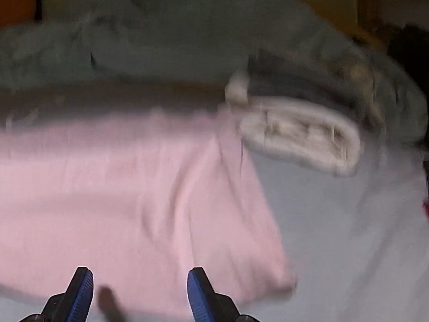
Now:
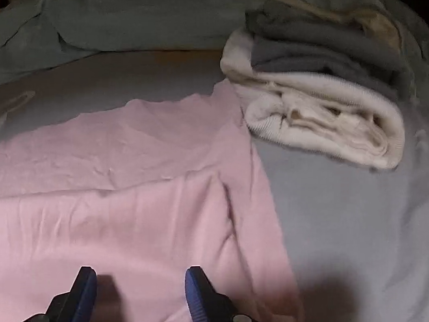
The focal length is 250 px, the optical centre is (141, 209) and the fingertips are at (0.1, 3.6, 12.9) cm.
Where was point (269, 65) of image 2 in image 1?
[259, 91]
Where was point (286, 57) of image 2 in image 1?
[272, 86]
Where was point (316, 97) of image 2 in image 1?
[292, 114]
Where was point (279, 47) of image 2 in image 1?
[268, 79]
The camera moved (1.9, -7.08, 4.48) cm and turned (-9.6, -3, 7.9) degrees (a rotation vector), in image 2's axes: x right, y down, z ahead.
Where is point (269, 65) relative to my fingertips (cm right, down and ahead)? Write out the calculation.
Match in image 1: (259, 91)
Lens distortion: significant, but it mostly cancels in the depth
With the camera's turn undone = (259, 91) rotated by (9.6, 3, -7.9) degrees = (266, 12)
Disparity in y = 12 − 65 = -53 px
Pixels from centre = 12 − 209 = -197 px
Depth = (focal length × move down − pixels from centre × move ahead) / disparity = (250 × (-7.08) − (-197) × 4.48) / (-53) = (-1770 − (-882.56)) / (-53) = -887.44 / (-53) = 16.7 cm
Right of the camera ≈ 11.0 cm
Down from the camera ≈ -12.3 cm
Offset = (right, down, depth) − fingertips = (11.0, -12.3, 16.7) − (0.1, 3.6, 12.9) = (10.9, -15.9, 3.8) cm
Would the fingertips close on that exact spot? no
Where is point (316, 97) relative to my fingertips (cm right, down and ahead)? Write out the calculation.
Match in image 1: (292, 114)
Lens distortion: too large to triangulate
Depth by eye ≈ 14.6 cm
Right of the camera ≈ 13.8 cm
Down from the camera ≈ -8.8 cm
Offset = (right, down, depth) − fingertips = (13.8, -8.8, 14.6) − (0.1, 3.6, 12.9) = (13.7, -12.4, 1.7) cm
Would the fingertips close on that exact spot? no
